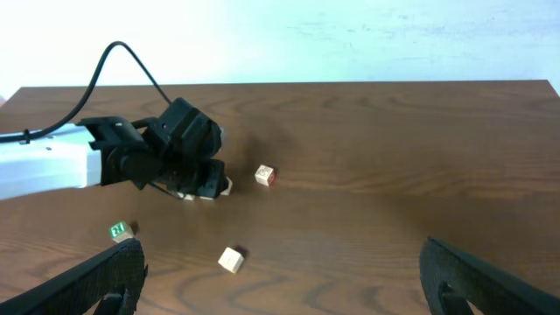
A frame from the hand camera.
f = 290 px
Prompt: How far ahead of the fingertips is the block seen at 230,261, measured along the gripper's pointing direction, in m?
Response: 0.307 m

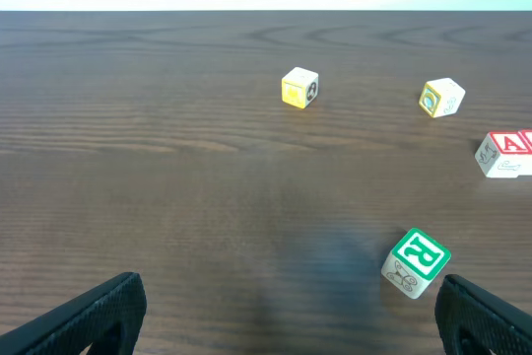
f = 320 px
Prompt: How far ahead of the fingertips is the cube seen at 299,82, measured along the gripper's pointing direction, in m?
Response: 0.281 m

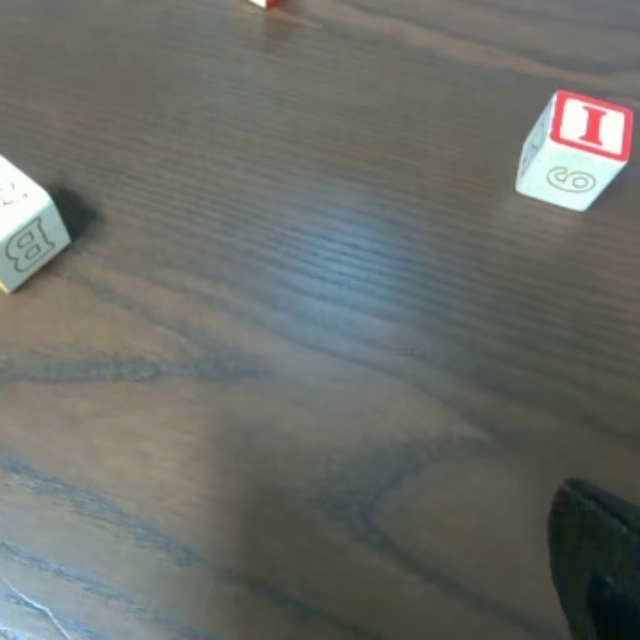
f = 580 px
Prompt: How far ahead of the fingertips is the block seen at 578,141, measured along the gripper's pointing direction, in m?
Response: 0.148 m

